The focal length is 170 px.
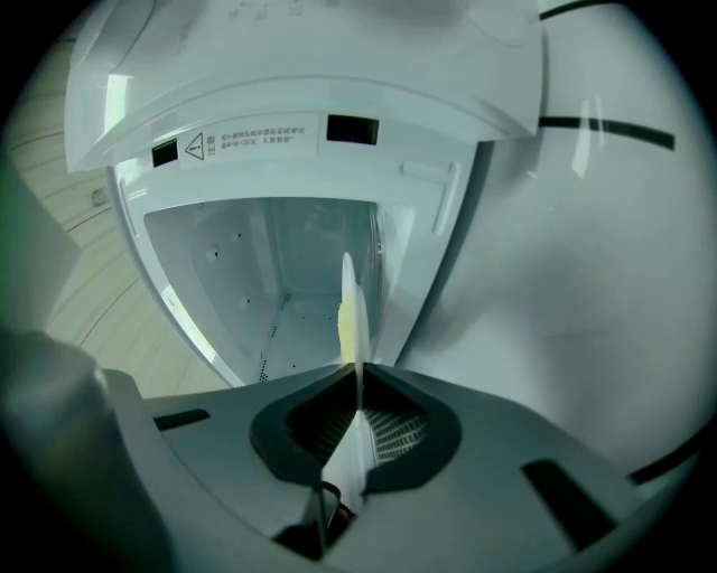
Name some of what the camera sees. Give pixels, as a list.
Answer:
- plate (350, 303)

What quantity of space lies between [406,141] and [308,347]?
344mm

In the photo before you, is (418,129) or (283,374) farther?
(283,374)

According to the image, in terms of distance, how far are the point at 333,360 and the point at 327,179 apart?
302mm

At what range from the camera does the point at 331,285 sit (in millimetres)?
422

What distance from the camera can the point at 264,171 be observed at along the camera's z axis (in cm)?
6.5

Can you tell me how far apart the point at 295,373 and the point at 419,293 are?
0.261 m

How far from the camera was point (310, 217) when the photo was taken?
0.315 meters

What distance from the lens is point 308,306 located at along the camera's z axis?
40.6 centimetres

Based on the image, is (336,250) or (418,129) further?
(336,250)

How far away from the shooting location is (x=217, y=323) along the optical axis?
15.0cm

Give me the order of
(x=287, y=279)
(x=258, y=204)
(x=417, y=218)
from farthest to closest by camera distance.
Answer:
(x=287, y=279), (x=258, y=204), (x=417, y=218)

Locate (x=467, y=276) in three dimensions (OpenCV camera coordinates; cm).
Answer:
(7.6, -0.4, 10.9)

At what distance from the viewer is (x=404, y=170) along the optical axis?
7.2 cm

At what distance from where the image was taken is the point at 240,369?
7.28 inches

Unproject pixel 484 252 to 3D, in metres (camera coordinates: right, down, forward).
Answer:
(0.080, -0.019, 0.093)

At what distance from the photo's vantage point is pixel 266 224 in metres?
0.288

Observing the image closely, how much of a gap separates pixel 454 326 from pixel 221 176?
0.584ft
